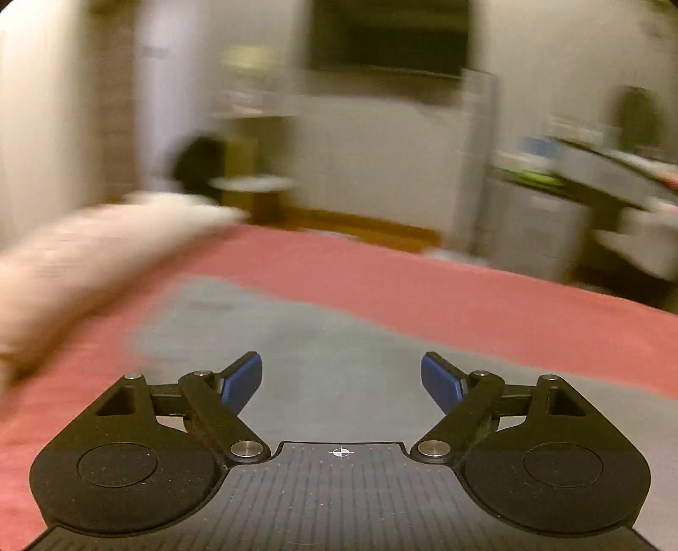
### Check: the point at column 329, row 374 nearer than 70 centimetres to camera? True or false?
True

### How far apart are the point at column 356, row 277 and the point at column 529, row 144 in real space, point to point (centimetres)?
154.1 centimetres

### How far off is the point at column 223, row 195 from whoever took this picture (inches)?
72.8 inches

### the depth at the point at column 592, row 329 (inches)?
16.4 inches

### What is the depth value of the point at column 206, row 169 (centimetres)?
175.5 centimetres

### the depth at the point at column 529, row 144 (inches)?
55.8 inches

